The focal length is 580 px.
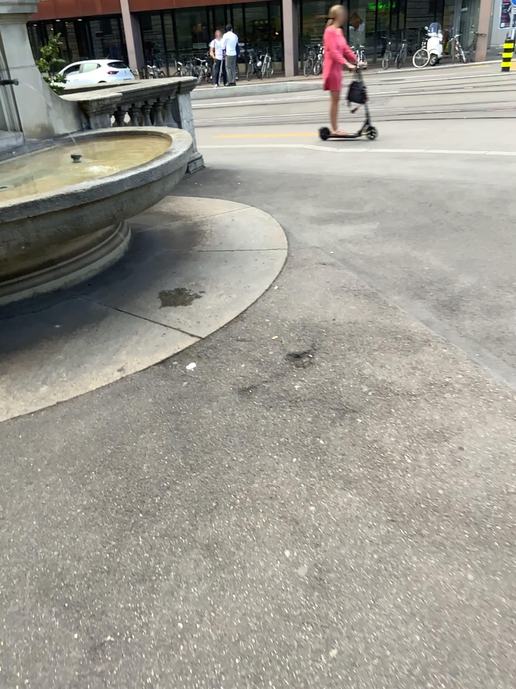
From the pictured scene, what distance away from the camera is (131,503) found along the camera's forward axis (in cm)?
213

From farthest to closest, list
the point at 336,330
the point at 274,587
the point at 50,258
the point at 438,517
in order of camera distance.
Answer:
the point at 50,258
the point at 336,330
the point at 438,517
the point at 274,587

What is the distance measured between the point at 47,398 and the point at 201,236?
2.36 m

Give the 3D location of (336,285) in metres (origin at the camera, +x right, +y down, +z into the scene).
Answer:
(0.52, -0.39, 3.81)

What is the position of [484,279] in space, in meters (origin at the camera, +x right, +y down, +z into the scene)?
(1.45, -0.41, 3.69)

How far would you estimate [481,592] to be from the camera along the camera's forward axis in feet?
5.63

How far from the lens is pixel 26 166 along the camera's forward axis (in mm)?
4522

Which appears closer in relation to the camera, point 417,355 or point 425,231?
point 417,355

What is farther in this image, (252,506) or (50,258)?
(50,258)

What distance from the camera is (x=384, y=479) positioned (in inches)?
85.0

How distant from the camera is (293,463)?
2.28 meters

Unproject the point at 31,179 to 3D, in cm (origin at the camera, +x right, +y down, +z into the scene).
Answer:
(-161, -117, 408)

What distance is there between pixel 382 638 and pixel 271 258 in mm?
3079

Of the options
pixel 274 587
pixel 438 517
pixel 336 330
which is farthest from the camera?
pixel 336 330

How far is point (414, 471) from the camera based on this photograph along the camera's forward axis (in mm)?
2190

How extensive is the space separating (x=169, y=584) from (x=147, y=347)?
1.59 m

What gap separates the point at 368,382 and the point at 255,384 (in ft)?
1.78

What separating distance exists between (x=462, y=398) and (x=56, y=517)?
1.76 metres

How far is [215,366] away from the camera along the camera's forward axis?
118 inches

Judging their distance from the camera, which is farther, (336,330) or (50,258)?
(50,258)

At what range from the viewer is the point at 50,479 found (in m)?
2.26

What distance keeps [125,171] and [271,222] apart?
5.29 ft

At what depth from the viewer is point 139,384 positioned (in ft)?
9.37
